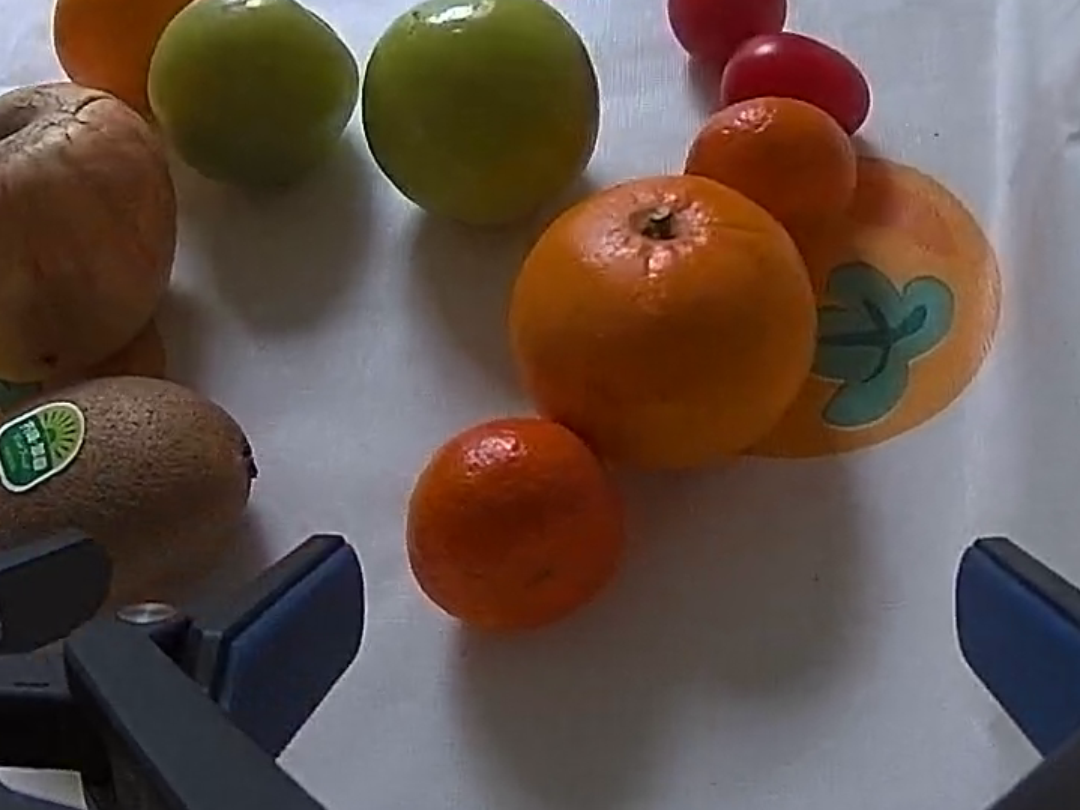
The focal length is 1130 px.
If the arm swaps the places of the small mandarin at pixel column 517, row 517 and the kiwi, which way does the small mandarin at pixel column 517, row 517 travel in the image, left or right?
left

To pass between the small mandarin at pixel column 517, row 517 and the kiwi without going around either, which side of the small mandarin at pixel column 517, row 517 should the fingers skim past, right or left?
left

